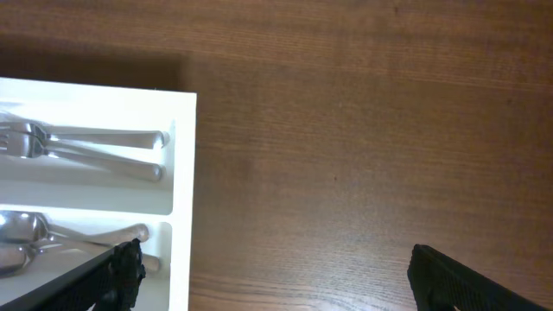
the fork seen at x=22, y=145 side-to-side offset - 10.8 inches left.
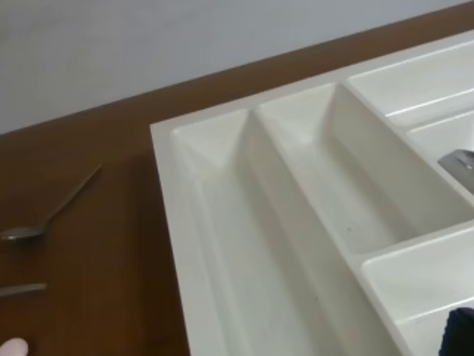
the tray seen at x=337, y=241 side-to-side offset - 2.6 inches right.
